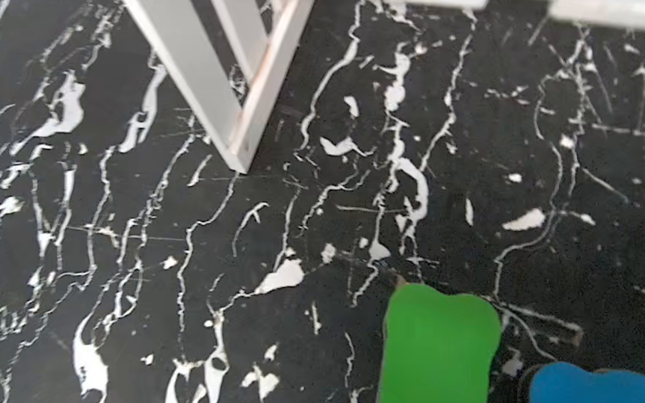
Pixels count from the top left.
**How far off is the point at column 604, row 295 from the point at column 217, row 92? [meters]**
about 0.165 meters

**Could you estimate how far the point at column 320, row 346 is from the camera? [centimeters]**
about 21.6 centimeters

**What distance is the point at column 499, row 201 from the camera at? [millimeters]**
about 228 millimeters

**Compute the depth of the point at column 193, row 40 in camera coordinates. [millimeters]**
about 176 millimeters

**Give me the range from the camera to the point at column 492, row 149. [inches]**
about 9.3 inches

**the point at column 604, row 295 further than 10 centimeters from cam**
yes

